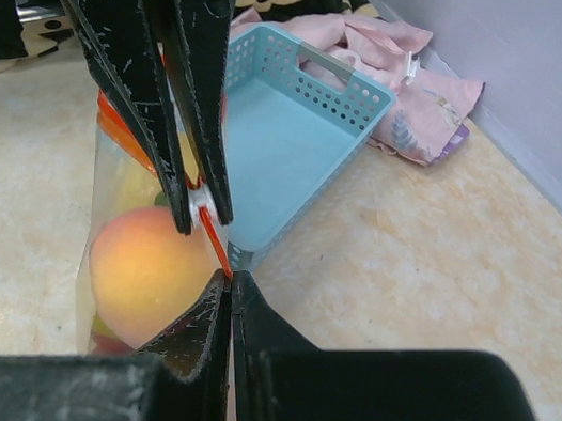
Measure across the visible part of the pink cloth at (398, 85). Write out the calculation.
True size ≈ 24.9 cm
Opposite edges: (326, 15), (451, 137)
Size in pixels = sqrt((451 - 326)^2 + (137 - 15)^2) = 175 px
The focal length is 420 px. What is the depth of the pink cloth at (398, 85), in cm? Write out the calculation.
Distance = focal length * true size / size in pixels = 420 * 24.9 / 175 = 59.8 cm
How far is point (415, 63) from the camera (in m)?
0.55
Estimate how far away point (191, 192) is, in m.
0.14
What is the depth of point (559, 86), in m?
0.54
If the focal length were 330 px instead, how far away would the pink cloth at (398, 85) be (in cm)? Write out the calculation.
Distance = focal length * true size / size in pixels = 330 * 24.9 / 175 = 47.0 cm
